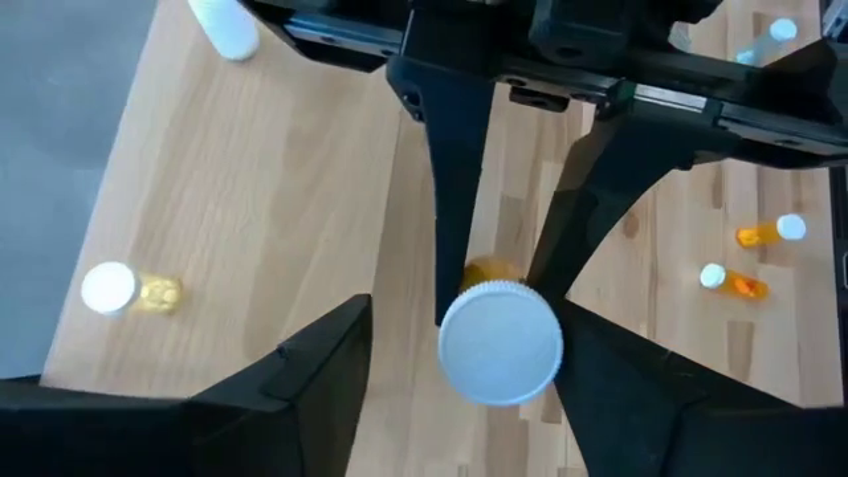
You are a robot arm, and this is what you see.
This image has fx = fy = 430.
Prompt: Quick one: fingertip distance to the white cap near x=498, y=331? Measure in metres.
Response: The fingertips are 0.021 meters from the white cap near x=498, y=331.

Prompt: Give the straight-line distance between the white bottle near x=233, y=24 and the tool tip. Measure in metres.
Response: About 0.282 meters.

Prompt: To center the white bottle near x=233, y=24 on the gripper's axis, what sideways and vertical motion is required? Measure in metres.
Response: The alignment correction needed for the white bottle near x=233, y=24 in the tool frame is 0.141 meters to the left and 0.096 meters up.

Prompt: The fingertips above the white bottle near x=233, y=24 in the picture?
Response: No.

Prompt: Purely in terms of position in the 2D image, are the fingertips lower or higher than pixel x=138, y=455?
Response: In the 2D image, the fingertips appear higher than pixel x=138, y=455.

